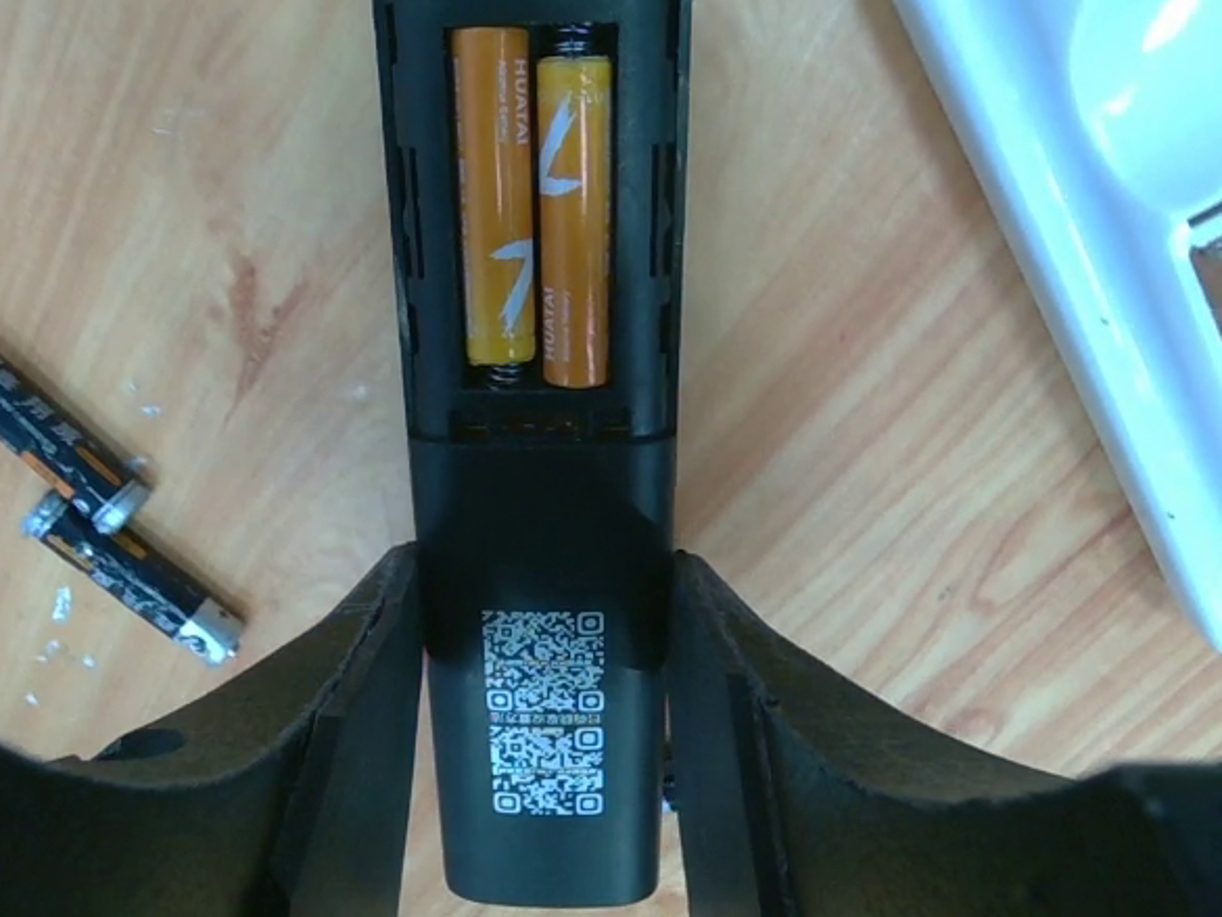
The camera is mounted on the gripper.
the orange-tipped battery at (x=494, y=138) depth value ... 10.8 cm
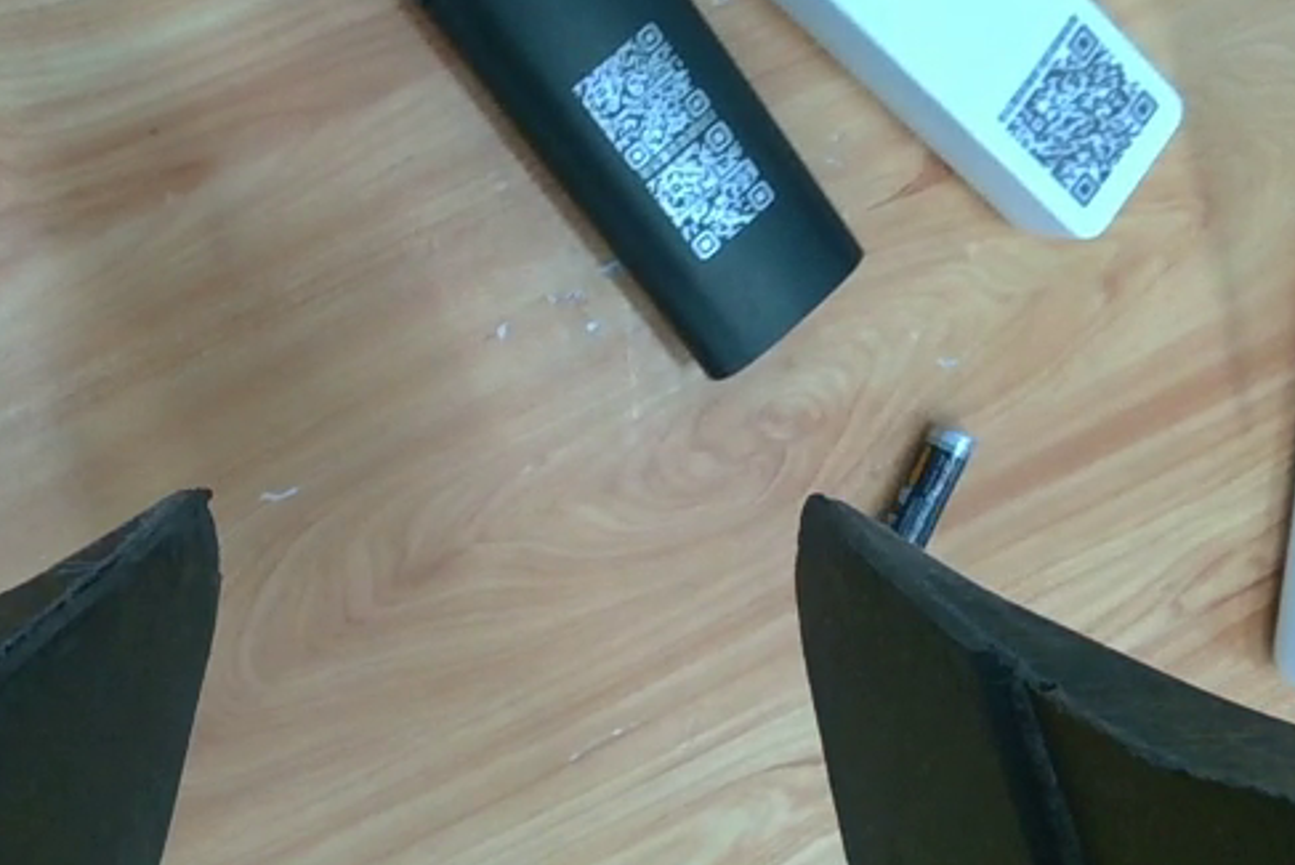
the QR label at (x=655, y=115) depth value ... 20.6 cm
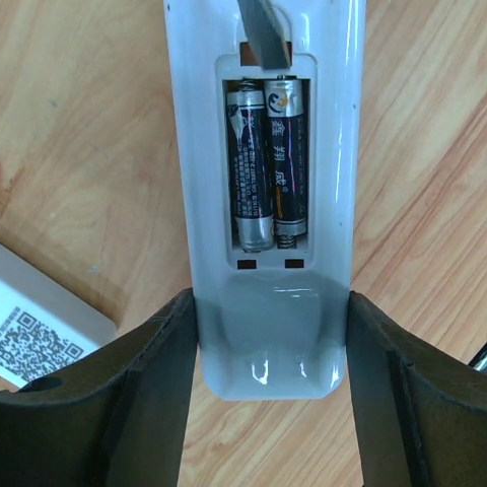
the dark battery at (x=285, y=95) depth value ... 11.1 cm
